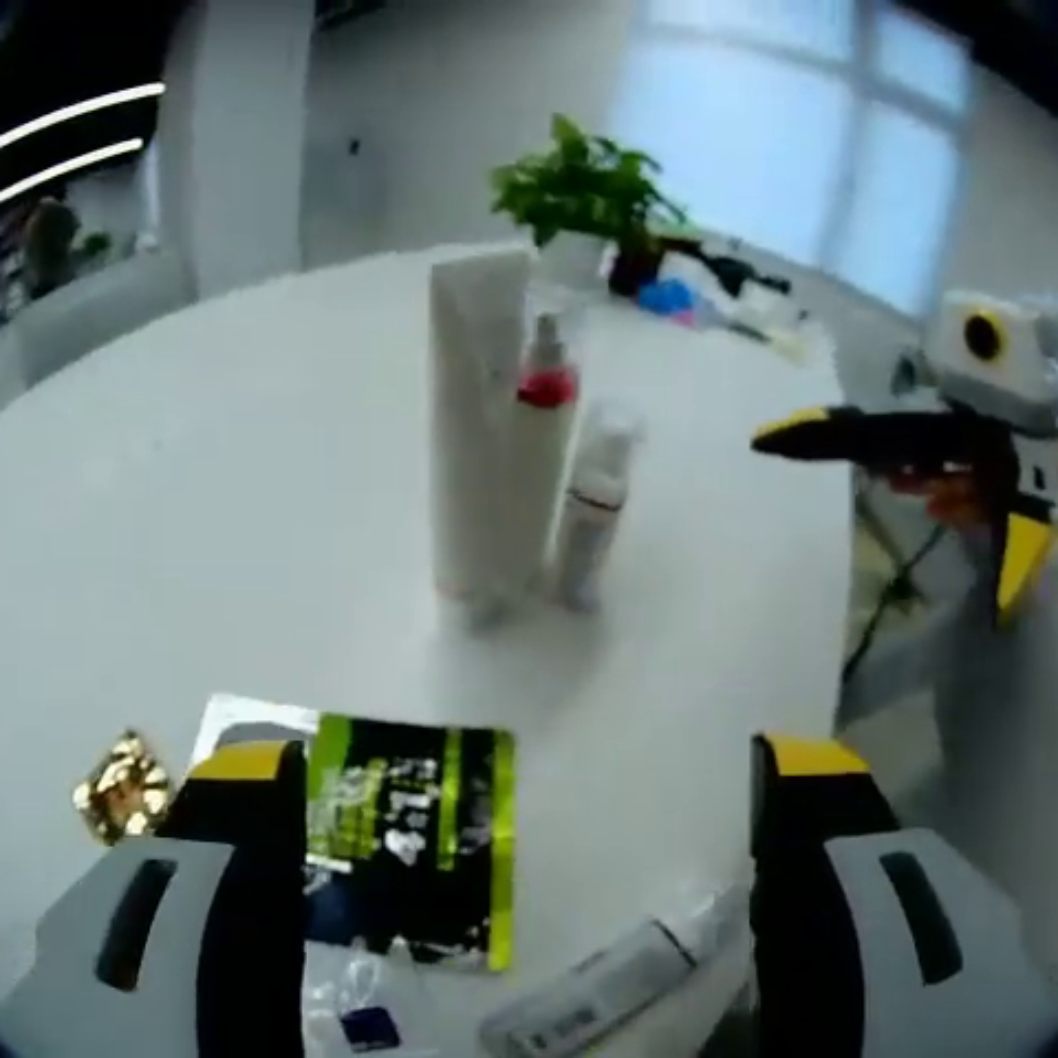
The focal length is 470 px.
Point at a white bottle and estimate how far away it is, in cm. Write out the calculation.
Pixel: (596, 494)
Opposite edges: (565, 503), (617, 515)
Apparent span = √((617 − 565)² + (515 − 503)²) = 53 px
True span ≈ 2.5 cm
Distance = focal length × true span / apparent span = 470 × 2.5 / 53 = 22.2 cm
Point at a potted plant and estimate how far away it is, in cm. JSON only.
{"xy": [587, 192], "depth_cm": 70.9}
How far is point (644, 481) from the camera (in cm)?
37.9
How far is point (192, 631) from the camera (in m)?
0.230
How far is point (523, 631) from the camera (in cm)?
26.2
